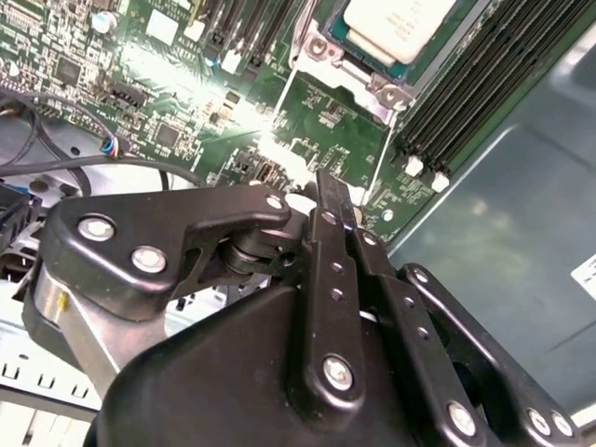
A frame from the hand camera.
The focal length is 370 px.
Prompt: I need to know which of pixel (x=570, y=393) and the green motherboard seen at (x=326, y=120) is farther from the camera.
Response: the green motherboard seen at (x=326, y=120)

Prompt: How far is the cpu seen at (x=397, y=23) from me, looking through this camera? (in centimetres) No need to be exact. Spell it out.
Response: eighteen centimetres

Prompt: So how far away from us is pixel (x=318, y=109) in this picture? (in centimetres) No need to be exact. Spell it out.
Response: twenty-one centimetres

Prompt: i need the depth for pixel (x=562, y=128)
(in centimetres) No need to be exact. Spell it out.
Response: eighteen centimetres

Prompt: Pixel (x=264, y=313) from pixel (x=85, y=141), distance? (in centimetres) No need to be exact. Spell it out.
Response: twenty-one centimetres

Prompt: For this photo, is pixel (x=85, y=141) or pixel (x=331, y=243) closer to the camera?
Response: pixel (x=331, y=243)

